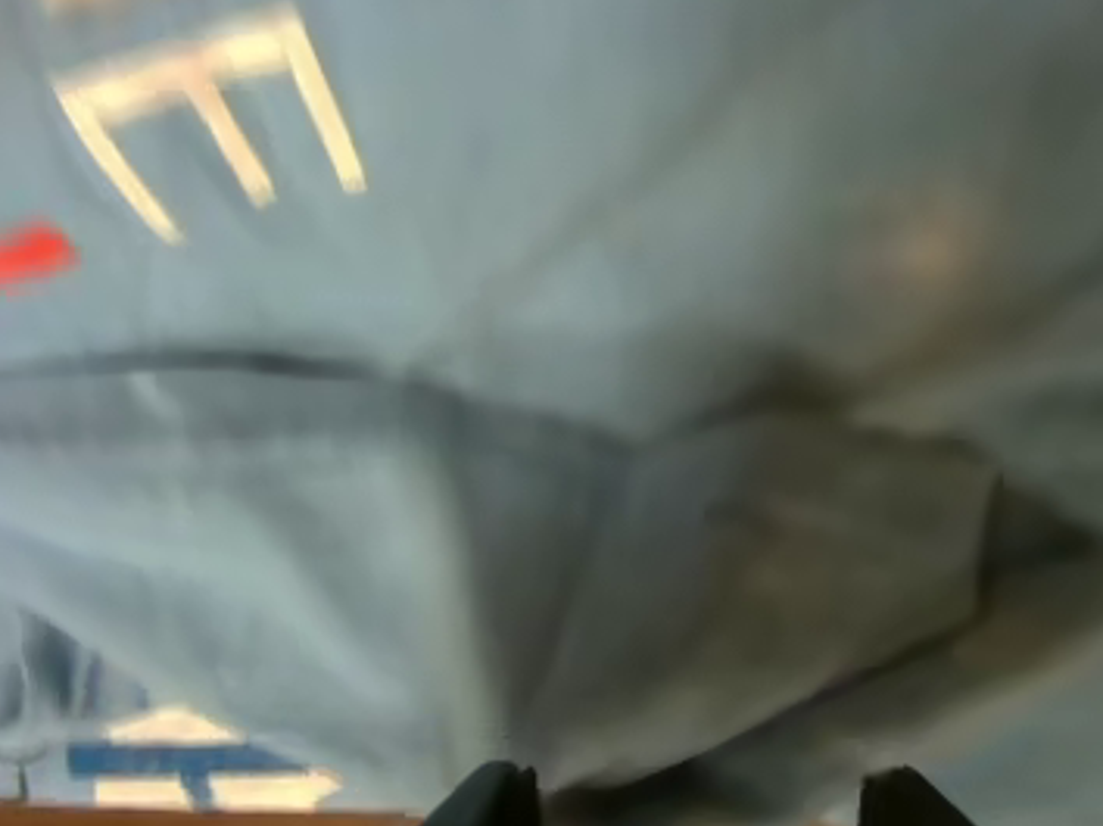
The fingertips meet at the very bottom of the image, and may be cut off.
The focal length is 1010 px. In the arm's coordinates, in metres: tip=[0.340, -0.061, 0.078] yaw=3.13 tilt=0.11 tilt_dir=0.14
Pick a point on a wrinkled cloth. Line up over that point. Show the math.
Wrinkled cloth: pixel (743, 447)
Spot straight below the gripper: (742, 495)
Error right in the picture ≈ 0.000 m
Error up in the picture ≈ 0.007 m
Picture right, in the arm's axes = (cos(yaw), sin(yaw)) = (cos(3.13), sin(3.13)) = (-1.000, 0.012)
Picture up, in the arm's axes = (-sin(yaw), cos(yaw)) = (-0.012, -1.000)
Move = error right · picture right + error up · picture up = 0.000 · (-1.000, 0.012) + 0.007 · (-0.012, -1.000) = (0.000, -0.007) m
Target = tip + move = (0.340, -0.061) + (0.000, -0.007) = (0.340, -0.068) m
Length of the move = √(0.000² + (-0.007)²) = 0.007 m
Lined up already (within 0.02 m)? 0.007 < 0.02, so yes
